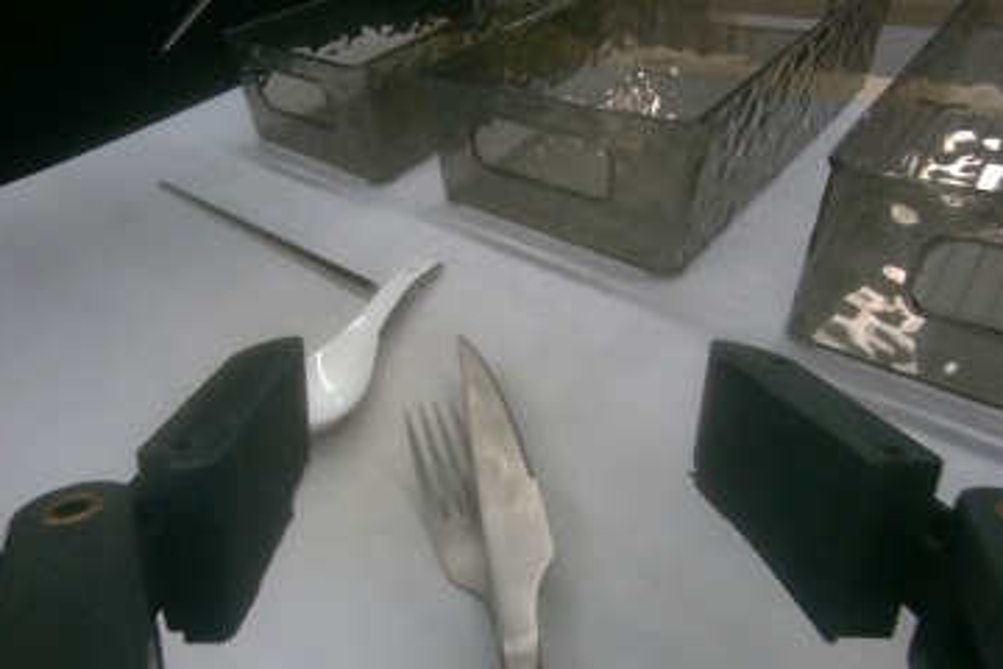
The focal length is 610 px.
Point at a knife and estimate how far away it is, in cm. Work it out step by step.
Position in the image: (519, 547)
Edge pixels: (479, 505), (540, 497)
Size in pixels = sqrt((540 - 479)**2 + (505 - 497)**2) = 62 px
Actual size ~ 1.9 cm
Distance = focal length * actual size / size in pixels = 610 * 1.9 / 62 = 18.7 cm
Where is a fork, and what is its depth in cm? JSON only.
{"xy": [447, 469], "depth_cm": 22.2}
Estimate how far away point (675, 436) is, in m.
0.22
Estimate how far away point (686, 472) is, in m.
0.21
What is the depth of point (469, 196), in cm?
34.7
